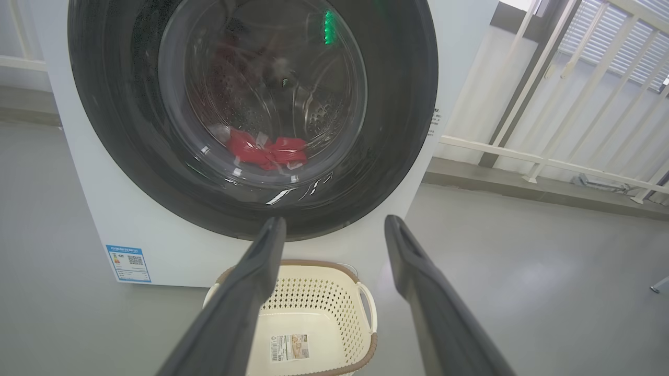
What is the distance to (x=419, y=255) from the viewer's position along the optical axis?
0.080 metres

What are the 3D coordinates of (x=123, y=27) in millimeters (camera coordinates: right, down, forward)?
(-262, -213, 294)

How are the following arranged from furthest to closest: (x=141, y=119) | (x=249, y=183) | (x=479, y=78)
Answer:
(x=479, y=78) → (x=249, y=183) → (x=141, y=119)

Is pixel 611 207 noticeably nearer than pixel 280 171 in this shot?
No

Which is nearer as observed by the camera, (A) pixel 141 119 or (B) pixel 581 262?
(A) pixel 141 119

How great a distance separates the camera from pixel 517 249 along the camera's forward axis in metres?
1.056

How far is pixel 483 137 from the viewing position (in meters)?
1.551

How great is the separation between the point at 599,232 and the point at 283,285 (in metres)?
1.741

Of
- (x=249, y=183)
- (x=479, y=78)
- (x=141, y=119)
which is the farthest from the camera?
(x=479, y=78)

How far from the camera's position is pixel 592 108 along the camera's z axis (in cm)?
140.7

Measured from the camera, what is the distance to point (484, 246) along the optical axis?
1036 millimetres

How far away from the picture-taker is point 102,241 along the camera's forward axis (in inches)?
19.08

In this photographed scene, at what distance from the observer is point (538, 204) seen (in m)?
1.500

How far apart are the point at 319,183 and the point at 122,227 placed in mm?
389

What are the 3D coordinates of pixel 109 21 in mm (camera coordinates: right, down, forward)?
(-271, -215, 282)

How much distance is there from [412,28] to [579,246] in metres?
1.454

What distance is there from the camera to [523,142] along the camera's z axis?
1.533m

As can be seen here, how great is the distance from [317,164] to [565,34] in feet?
5.069

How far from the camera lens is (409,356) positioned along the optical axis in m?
0.589

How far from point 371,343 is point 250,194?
337 millimetres

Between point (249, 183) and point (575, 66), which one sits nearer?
point (249, 183)

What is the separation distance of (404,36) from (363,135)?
14.4 centimetres

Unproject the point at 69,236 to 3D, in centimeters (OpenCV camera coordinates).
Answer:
(-72.5, 9.6, 65.3)
